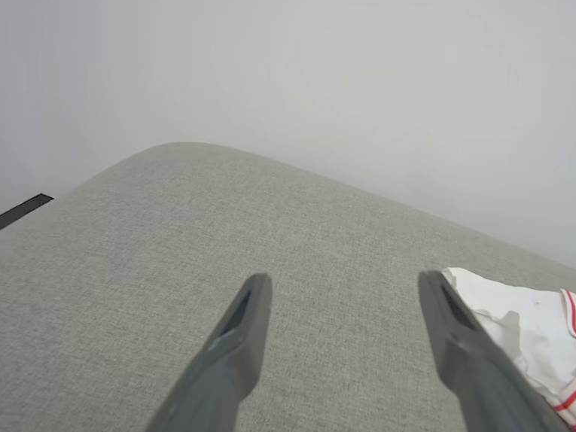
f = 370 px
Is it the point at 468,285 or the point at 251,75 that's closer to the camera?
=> Going with the point at 468,285.
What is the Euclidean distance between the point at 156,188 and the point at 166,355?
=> It comes to 7.6 in.
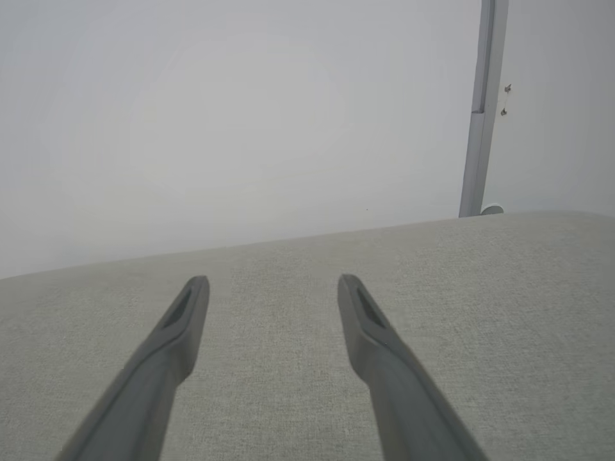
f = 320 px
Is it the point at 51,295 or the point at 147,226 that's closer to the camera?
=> Going with the point at 51,295.
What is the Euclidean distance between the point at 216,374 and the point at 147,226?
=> It comes to 18.2 in.
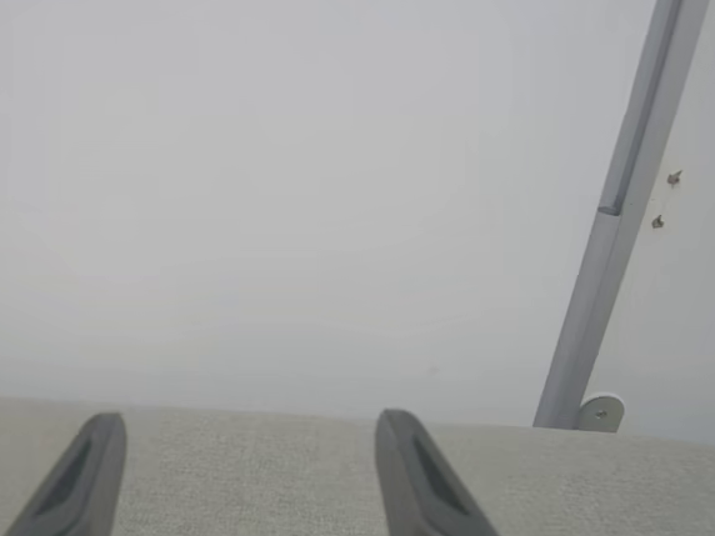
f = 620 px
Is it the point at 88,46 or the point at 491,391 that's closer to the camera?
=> Going with the point at 88,46.
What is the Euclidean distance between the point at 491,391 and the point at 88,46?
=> It comes to 18.0 in.
